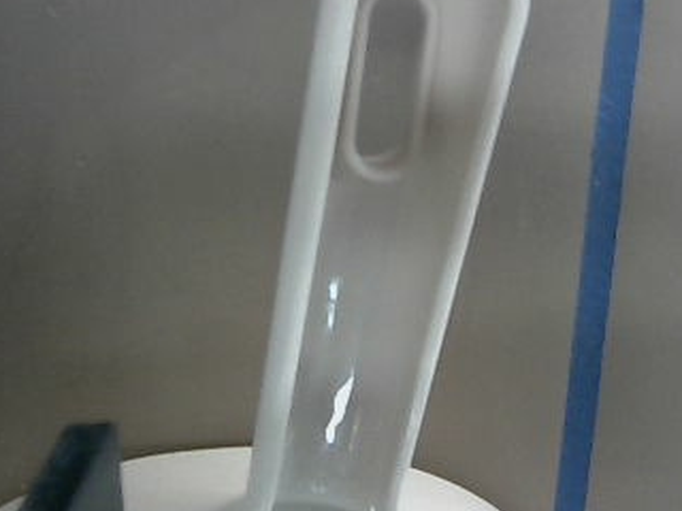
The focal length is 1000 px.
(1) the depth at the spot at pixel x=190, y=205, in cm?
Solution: about 24.5 cm
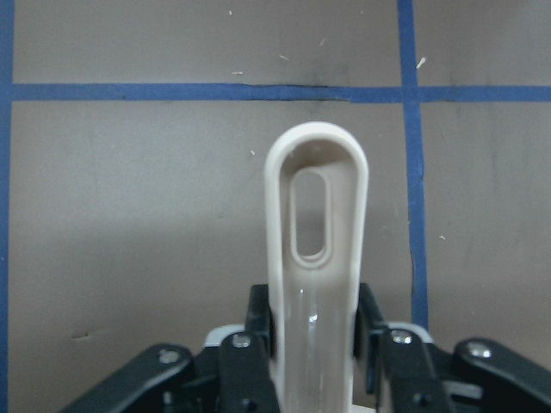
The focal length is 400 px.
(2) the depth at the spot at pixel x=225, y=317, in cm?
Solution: about 23.0 cm
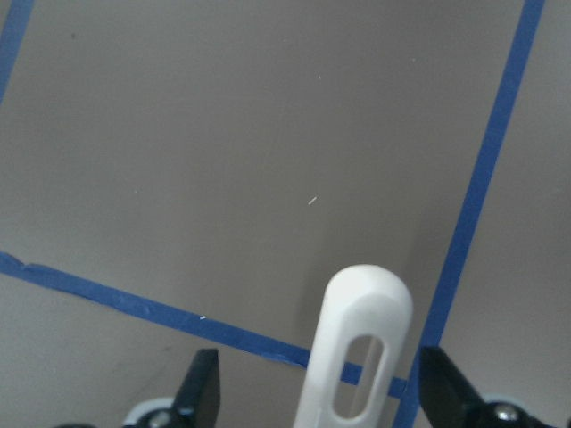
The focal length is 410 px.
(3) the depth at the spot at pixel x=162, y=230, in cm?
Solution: about 19.7 cm
